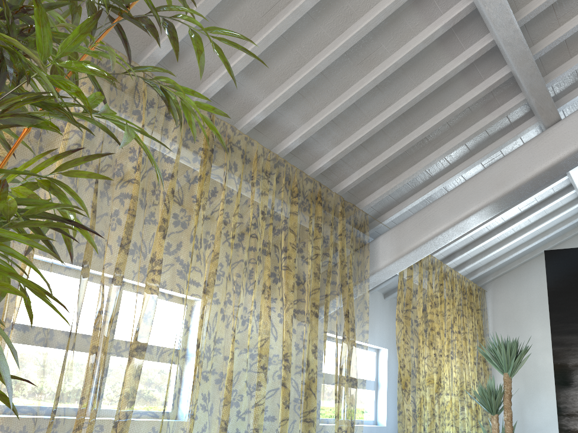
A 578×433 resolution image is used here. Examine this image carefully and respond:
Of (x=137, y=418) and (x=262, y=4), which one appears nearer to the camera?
(x=262, y=4)

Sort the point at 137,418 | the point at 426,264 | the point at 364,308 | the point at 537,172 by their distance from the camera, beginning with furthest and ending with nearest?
the point at 426,264 → the point at 364,308 → the point at 137,418 → the point at 537,172

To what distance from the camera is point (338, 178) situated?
14.8ft

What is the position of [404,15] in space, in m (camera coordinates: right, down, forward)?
(0.73, -1.28, 3.33)

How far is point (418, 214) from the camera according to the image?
478 cm

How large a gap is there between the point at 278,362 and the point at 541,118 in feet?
17.9

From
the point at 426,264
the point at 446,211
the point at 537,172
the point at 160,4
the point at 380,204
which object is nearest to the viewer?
the point at 160,4

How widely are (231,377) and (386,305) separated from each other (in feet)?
18.5

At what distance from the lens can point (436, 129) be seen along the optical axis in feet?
14.3

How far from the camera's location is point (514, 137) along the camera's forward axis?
4.68 m

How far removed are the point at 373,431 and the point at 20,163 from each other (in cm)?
624

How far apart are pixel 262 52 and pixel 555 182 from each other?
12.7 feet

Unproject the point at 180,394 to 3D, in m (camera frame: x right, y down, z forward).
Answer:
(-1.55, 2.56, 7.52)

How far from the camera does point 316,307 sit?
12538mm

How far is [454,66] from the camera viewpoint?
3.75m

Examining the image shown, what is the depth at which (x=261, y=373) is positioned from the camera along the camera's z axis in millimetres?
11591

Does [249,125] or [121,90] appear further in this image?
[121,90]

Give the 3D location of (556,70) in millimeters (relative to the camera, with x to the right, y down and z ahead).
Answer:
(2129, -1165, 4178)

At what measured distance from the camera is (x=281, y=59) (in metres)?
3.33

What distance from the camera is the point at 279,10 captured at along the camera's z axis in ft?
9.98

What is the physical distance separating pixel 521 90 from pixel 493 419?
105 inches

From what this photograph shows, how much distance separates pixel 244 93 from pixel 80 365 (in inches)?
220

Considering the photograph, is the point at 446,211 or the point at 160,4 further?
the point at 446,211
